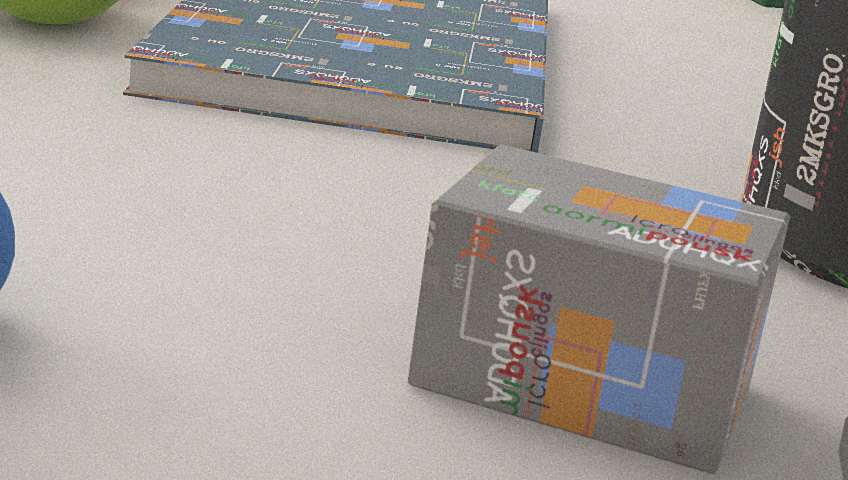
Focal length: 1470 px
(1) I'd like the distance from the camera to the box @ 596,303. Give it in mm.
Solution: 301 mm
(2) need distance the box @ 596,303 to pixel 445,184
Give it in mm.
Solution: 147 mm
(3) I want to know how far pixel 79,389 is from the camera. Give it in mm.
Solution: 305 mm
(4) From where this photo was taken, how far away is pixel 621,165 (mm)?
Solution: 478 mm
